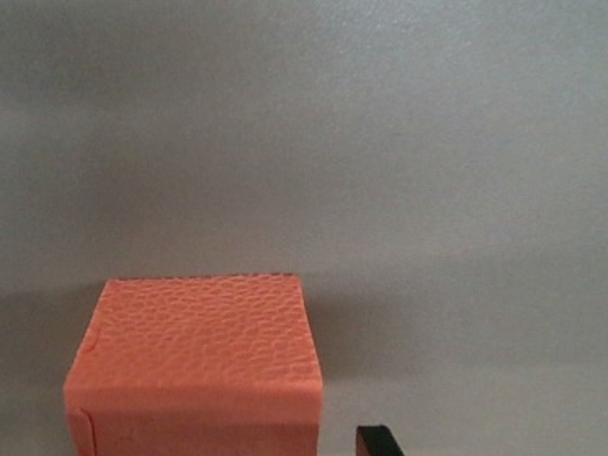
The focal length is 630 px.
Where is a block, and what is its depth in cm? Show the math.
Pixel: (193, 388)
Edge pixels: (74, 440), (317, 432)
Apparent size = √((317 - 74)² + (440 - 432)²) = 243 px
True size ≈ 5.4 cm
Distance from the camera = focal length · true size / apparent size = 630 · 5.4 / 243 = 14.0 cm
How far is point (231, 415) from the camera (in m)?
0.137
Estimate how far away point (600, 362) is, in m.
0.200
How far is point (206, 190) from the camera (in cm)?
18.4
